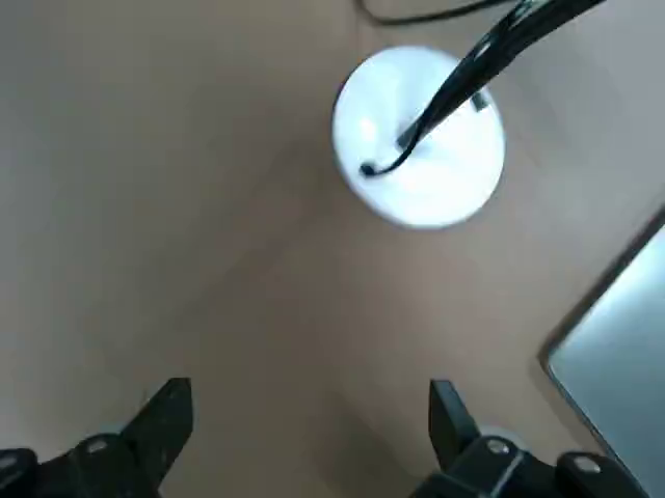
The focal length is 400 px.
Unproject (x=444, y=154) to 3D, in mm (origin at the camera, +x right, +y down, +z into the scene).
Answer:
(83, -76, 303)

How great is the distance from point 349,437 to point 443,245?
0.15m

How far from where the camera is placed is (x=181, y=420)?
13.2 centimetres

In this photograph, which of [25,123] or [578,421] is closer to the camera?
[25,123]

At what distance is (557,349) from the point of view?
0.31m

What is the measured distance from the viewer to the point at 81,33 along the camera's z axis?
0.845 ft

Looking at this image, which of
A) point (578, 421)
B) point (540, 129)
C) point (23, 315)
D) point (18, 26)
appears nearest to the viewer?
point (23, 315)

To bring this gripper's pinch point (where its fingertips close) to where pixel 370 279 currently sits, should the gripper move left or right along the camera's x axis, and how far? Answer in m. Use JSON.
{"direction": "right", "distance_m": 0.034}

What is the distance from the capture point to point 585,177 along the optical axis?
350 millimetres

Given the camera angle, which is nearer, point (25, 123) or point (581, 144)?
point (25, 123)

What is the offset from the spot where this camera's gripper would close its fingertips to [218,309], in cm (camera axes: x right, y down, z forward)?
(-6.5, -1.6, 10.0)

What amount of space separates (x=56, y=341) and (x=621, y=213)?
44.2 centimetres

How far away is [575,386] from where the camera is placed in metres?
0.31

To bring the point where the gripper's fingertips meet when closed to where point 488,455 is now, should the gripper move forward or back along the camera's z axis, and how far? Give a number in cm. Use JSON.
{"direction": "back", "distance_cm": 6.4}

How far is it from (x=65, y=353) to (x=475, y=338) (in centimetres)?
26.8

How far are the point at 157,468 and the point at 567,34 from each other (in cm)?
45.4

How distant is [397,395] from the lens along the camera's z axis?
0.28 meters

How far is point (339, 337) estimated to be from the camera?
27.3 centimetres

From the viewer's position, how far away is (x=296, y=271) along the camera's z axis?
27.1 cm

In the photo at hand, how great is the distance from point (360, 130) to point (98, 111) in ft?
0.57

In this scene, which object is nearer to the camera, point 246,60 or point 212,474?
point 212,474

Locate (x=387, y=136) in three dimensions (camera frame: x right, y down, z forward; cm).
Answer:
(3.8, -8.6, 29.3)

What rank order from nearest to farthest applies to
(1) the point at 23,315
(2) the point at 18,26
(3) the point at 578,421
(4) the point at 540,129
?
(1) the point at 23,315 → (2) the point at 18,26 → (3) the point at 578,421 → (4) the point at 540,129

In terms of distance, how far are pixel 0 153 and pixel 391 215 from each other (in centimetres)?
24.7

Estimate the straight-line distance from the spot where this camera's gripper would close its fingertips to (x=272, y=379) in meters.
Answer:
0.11

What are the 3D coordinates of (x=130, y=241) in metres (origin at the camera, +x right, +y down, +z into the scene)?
(-0.126, -0.008, 0.248)

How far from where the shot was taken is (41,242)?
23.6 centimetres
